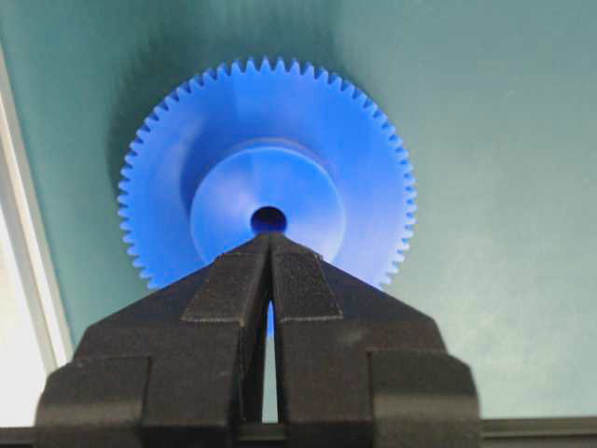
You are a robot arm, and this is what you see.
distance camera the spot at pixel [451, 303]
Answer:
approximately 0.238 meters
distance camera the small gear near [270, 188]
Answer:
approximately 0.197 meters
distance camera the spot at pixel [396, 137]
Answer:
approximately 0.204 meters
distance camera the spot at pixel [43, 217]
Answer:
approximately 0.221 meters
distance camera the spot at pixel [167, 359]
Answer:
approximately 0.089 meters
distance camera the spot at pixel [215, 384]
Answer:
approximately 0.084 meters
